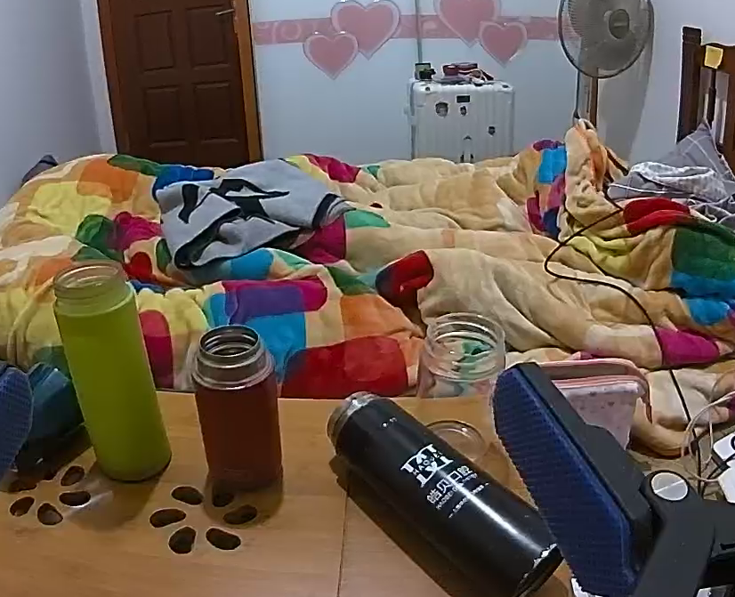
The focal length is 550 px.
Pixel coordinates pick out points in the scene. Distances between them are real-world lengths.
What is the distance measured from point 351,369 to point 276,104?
1.838 m

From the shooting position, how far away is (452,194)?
46.51 inches

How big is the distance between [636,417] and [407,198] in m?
0.734

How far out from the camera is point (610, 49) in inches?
64.66

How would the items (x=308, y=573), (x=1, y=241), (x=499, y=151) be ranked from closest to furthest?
(x=308, y=573) < (x=1, y=241) < (x=499, y=151)

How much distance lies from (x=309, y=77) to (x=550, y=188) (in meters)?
1.484

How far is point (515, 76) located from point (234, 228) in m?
1.757

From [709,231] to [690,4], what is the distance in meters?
1.159

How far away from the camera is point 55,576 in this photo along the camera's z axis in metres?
0.313

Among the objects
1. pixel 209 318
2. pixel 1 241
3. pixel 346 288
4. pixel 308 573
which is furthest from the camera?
pixel 1 241

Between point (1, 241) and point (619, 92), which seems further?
point (619, 92)

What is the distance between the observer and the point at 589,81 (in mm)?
1995

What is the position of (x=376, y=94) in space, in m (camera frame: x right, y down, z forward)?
(0.058, -0.860, 2.237)

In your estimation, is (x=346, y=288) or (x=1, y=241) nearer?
(x=346, y=288)

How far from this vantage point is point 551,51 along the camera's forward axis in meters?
2.141

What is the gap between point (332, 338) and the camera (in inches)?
28.25

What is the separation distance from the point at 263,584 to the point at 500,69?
2.272m

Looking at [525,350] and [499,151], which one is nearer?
[525,350]

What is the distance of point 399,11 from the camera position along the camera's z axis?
6.771 feet

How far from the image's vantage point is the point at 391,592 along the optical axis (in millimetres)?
337

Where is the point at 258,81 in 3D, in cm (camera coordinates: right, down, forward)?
(-45.2, -92.8, 219.3)

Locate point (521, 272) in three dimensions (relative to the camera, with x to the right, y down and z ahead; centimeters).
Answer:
(23.1, -3.3, 80.0)

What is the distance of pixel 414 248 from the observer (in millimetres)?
933
